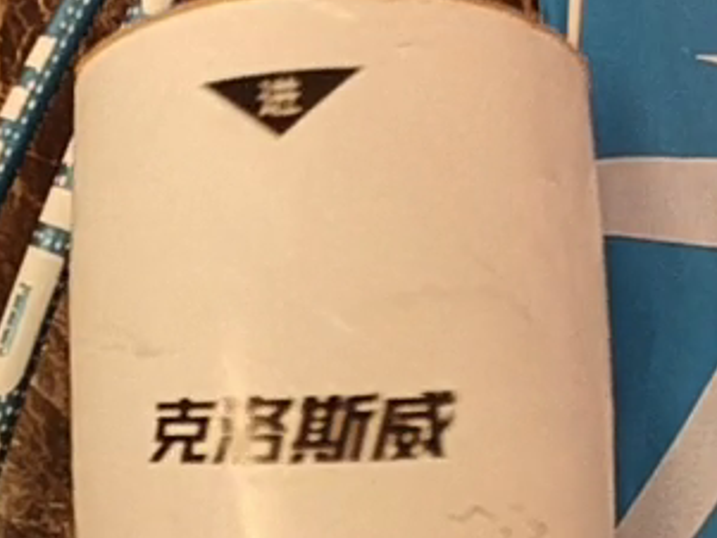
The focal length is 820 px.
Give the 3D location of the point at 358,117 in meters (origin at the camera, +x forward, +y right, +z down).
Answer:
(0.069, 0.000, -0.013)

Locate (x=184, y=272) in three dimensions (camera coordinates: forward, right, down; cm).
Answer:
(6.9, -1.5, 0.0)

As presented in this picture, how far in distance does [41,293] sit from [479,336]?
6.7cm

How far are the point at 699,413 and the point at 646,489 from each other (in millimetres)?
15

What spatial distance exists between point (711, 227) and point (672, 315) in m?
0.017

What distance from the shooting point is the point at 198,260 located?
0.225 feet

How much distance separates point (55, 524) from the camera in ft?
0.406

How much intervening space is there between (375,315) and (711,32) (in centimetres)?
10.1

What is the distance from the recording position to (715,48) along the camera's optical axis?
0.432 feet

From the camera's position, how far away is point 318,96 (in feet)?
0.226

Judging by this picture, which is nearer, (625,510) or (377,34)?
(377,34)

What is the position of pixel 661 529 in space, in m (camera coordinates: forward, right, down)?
(0.112, 0.046, 0.038)

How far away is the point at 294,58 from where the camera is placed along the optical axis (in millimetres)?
69

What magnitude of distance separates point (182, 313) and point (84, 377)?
15 mm

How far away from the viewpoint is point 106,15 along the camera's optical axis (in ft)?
0.436

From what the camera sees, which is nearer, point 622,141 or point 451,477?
point 451,477

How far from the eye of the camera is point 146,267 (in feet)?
0.232

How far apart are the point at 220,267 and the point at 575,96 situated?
4.1cm

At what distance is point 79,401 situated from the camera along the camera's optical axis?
7.6 centimetres

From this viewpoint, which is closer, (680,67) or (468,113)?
(468,113)

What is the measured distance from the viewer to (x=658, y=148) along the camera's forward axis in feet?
0.410
